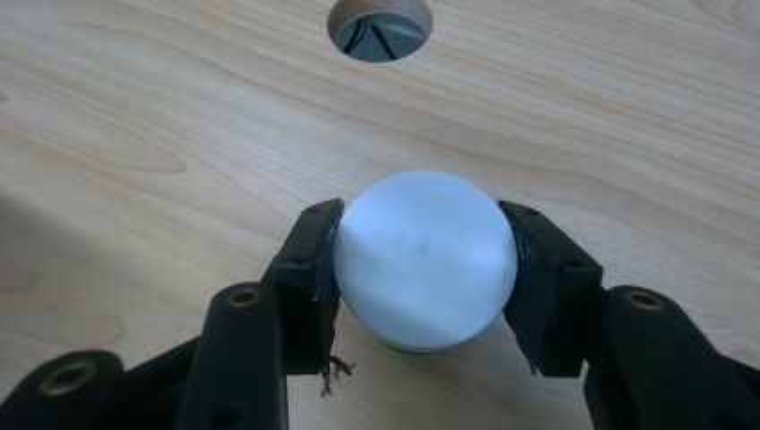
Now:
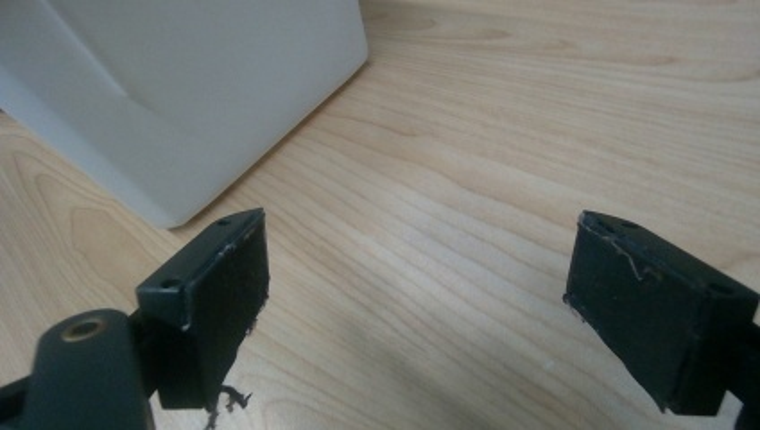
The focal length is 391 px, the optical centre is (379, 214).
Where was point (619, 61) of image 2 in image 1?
out of view
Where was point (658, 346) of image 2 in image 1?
on the gripper
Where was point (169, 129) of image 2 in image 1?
out of view
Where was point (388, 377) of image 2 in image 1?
out of view
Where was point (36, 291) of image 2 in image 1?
out of view
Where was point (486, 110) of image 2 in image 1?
out of view
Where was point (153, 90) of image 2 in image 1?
out of view
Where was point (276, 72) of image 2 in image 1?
out of view
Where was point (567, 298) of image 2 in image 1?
on the gripper
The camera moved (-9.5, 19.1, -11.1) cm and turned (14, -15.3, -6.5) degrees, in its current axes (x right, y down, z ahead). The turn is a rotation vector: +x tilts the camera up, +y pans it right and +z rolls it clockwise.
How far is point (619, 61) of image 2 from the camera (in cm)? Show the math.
In image 1: out of view, so can't triangulate
Depth by eye ≈ 19.4 cm
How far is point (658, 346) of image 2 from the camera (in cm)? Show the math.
In image 1: it moves with the camera, so can't triangulate
Depth by eye ≈ 6.9 cm
